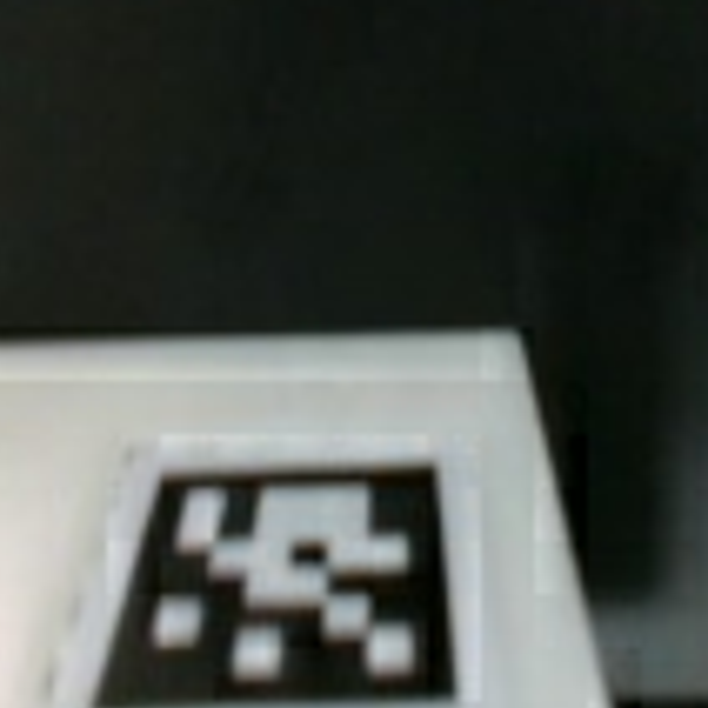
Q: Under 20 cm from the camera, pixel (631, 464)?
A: yes
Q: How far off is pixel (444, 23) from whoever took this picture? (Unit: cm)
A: 9.1
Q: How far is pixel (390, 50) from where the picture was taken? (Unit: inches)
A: 3.6
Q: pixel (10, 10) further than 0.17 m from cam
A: no
